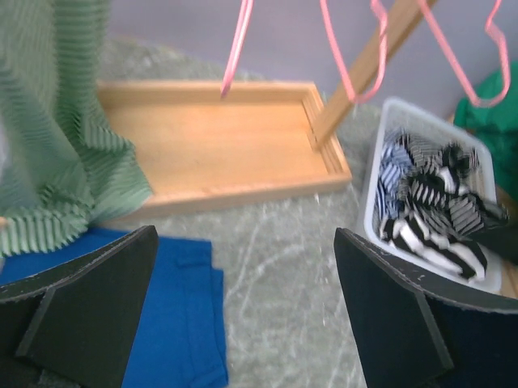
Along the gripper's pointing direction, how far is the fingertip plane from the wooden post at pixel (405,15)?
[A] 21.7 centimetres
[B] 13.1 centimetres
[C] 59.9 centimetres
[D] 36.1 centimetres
[D] 36.1 centimetres
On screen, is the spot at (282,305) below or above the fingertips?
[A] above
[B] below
[B] below
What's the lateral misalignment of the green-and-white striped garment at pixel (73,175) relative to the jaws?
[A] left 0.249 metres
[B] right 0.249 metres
[A] left 0.249 metres
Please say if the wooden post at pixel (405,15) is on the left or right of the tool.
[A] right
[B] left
[A] right
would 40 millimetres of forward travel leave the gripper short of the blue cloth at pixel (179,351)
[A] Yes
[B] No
[B] No
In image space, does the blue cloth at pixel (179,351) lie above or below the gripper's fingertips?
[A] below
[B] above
[A] below
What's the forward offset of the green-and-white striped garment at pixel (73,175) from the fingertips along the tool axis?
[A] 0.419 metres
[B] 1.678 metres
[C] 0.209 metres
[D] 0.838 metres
[C] 0.209 metres
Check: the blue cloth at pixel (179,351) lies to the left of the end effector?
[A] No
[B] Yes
[B] Yes
